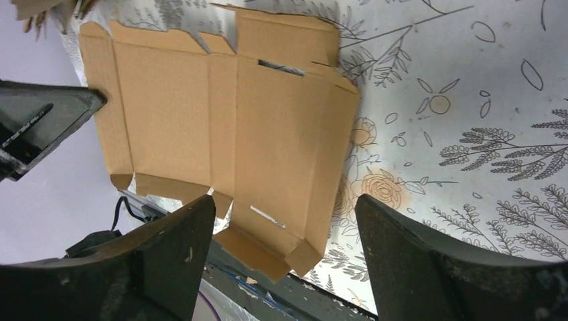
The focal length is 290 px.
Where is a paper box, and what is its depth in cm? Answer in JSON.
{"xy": [224, 123], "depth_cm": 24.7}
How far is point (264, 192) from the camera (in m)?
0.249
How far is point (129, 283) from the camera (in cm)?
7.0
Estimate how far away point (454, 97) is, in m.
0.132
